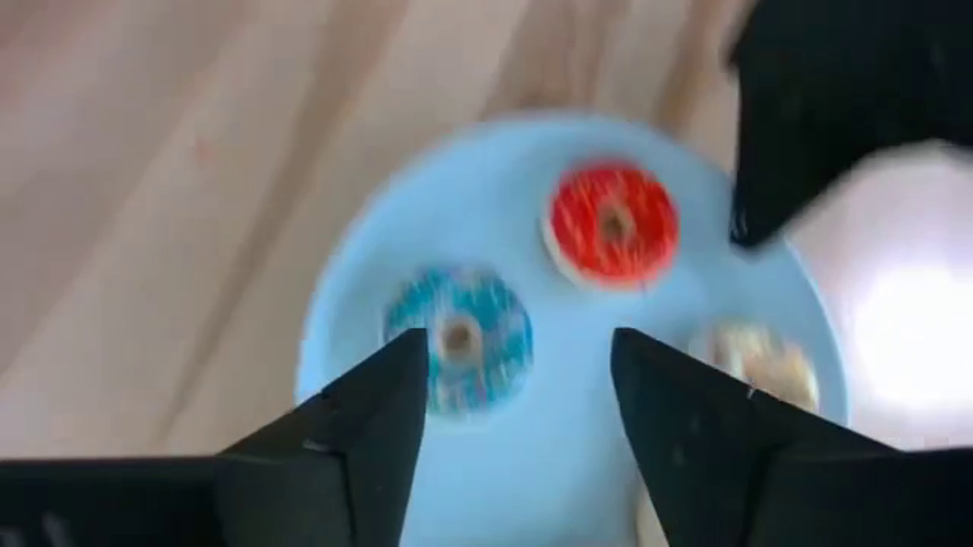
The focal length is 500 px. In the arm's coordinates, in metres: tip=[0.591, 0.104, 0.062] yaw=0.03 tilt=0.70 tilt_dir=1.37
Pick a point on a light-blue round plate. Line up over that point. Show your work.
Light-blue round plate: at (525, 471)
Where the gripper would land: (490, 380)
Offset right in the image ~ 0.015 m
Offset up in the image ~ -0.028 m
Image right, in the arm's axes = (cos(yaw), sin(yaw)) = (cos(0.03), sin(0.03)) = (1.000, 0.030)
Image up, in the arm's axes = (-sin(yaw), cos(yaw)) = (-0.030, 1.000)
Move = offset right * image right + offset up * image up = 0.015 * (1.000, 0.030) + (-0.028) * (-0.030, 1.000) = (0.016, -0.028) m
Goal = tip + move = (0.591, 0.104) + (0.016, -0.028) = (0.607, 0.076) m
Length of the move = sqrt(0.016**2 + (-0.028)**2) = 0.032 m
Lined up to begin with (within 0.02 m)? 0.032 >= 0.02, so no
